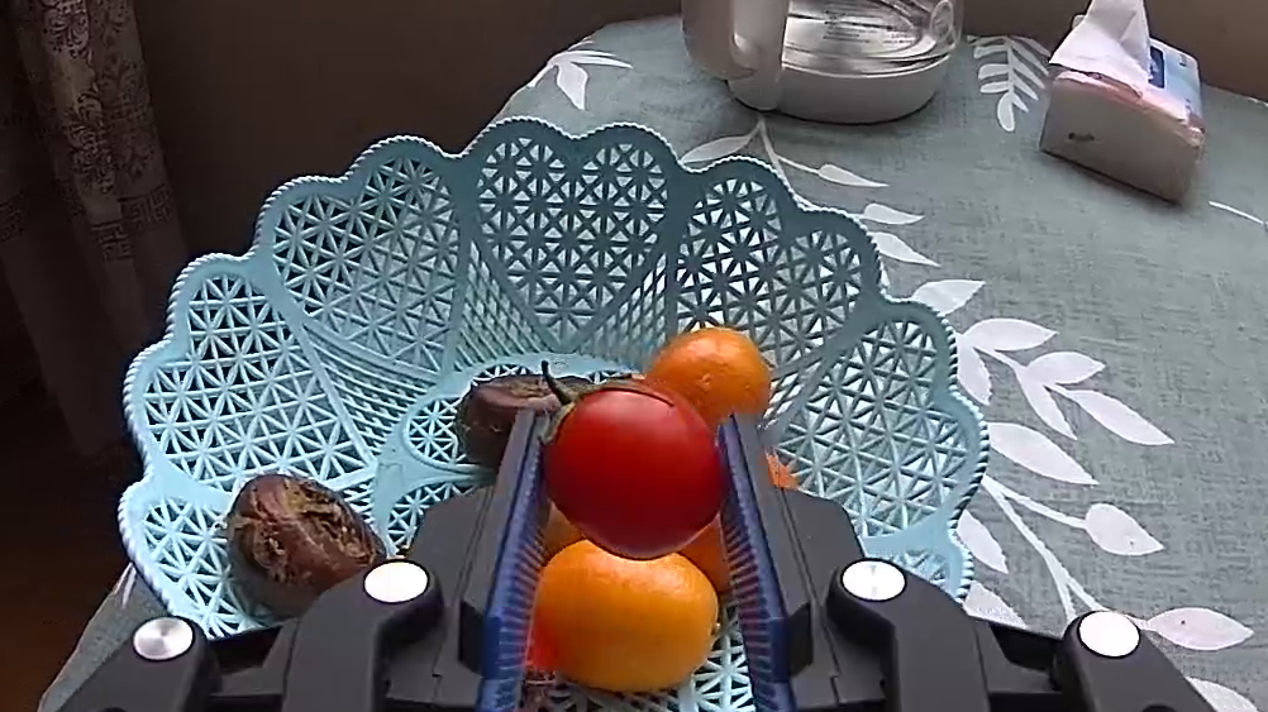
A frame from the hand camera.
**Question:** With the light blue lattice basket at (513, 225) as the fixed target, is the red tomato at (633, 472) moved down or up in the image?
**Answer:** Up

**Question:** To reach the tissue pack at (1126, 111), which way would the red tomato at (633, 472) need to slide across the image, right or left?
**Answer:** Right

**Question:** To put the tissue pack at (1126, 111) where the light blue lattice basket at (513, 225) is, should it go right or left in the photo?
**Answer:** Left

**Question:** Is the red tomato at (633, 472) narrow enough to fit between the fingers when they open to 6 cm? Write 1 for yes and 0 for no.
**Answer:** 1

**Question:** To place the red tomato at (633, 472) at the tissue pack at (1126, 111), would a person move it down or up in the picture?
**Answer:** Up

**Question:** If a person carried the red tomato at (633, 472) to the light blue lattice basket at (513, 225), would they be moving it farther from the camera or closer to the camera?
**Answer:** Farther

**Question:** Would getting the red tomato at (633, 472) to the tissue pack at (1126, 111) involve moving it closer to the camera or farther from the camera?
**Answer:** Farther

